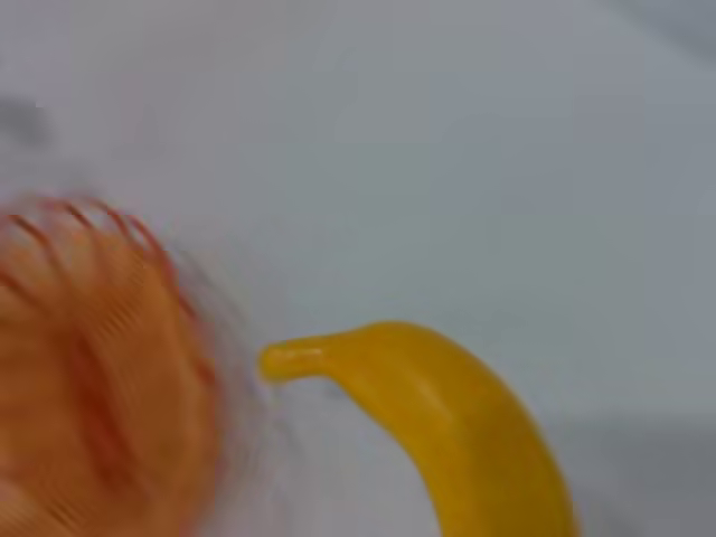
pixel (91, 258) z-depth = 34.5 cm
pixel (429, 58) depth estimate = 41.5 cm
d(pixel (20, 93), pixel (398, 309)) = 30.0 cm
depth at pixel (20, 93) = 44.5 cm
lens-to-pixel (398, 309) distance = 32.5 cm
